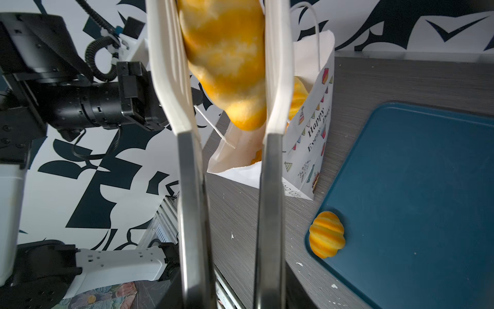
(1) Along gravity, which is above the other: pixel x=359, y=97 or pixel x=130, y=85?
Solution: pixel x=130, y=85
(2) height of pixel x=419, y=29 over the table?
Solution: approx. 38 millimeters
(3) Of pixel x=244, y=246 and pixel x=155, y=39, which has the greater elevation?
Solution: pixel x=155, y=39
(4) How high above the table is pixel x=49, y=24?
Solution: approx. 488 millimeters
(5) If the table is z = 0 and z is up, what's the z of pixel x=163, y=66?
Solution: approx. 452 millimeters
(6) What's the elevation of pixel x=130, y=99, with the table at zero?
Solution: approx. 406 millimeters
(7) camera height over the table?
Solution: approx. 478 millimeters
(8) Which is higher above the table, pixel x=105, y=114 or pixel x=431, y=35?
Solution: pixel x=105, y=114
